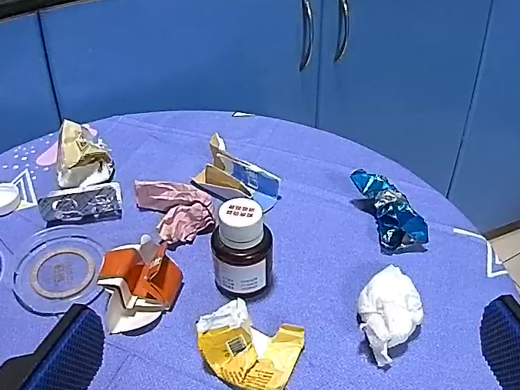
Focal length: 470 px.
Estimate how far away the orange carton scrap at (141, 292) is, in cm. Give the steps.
True size ≈ 5.6 cm
Opposite edges: (122, 246), (152, 319)
Apparent size = √((152 − 122)² + (319 − 246)²) = 79 px
Depth = focal length × true size / apparent size = 470 × 5.6 / 79 = 33.3 cm
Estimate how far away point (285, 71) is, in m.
0.661
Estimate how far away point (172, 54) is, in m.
0.570
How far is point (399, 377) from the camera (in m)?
0.286
